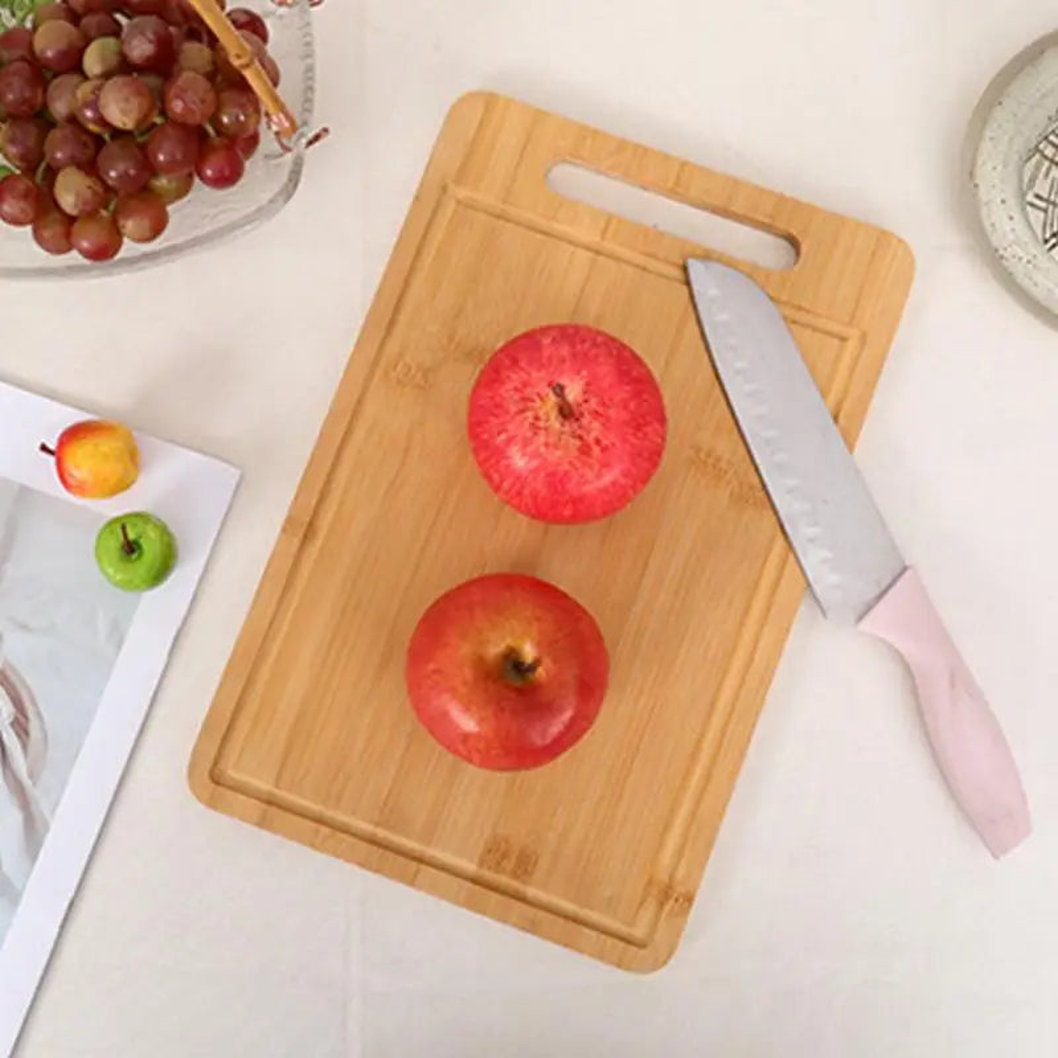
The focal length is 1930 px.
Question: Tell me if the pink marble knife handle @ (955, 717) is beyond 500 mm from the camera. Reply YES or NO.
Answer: YES

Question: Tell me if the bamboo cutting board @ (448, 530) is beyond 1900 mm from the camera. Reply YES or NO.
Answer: NO

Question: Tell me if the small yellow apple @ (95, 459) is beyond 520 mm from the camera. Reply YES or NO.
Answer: YES

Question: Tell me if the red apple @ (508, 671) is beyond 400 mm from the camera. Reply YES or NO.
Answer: YES

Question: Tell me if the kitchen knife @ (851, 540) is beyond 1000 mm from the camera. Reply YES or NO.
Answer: NO

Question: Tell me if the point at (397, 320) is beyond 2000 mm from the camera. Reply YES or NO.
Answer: NO

